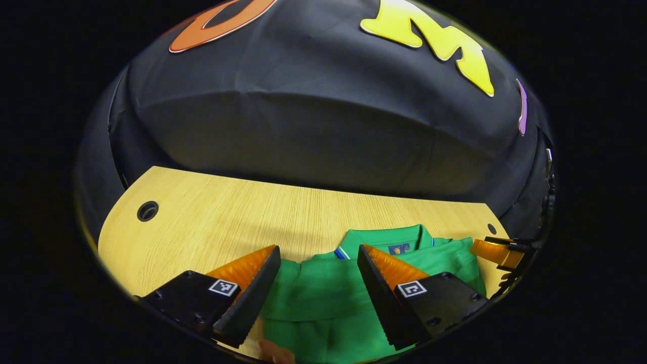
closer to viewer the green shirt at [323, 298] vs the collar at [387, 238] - the green shirt
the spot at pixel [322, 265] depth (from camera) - 16.1 cm
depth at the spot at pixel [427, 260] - 16.7 cm
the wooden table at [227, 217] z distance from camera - 19.7 cm
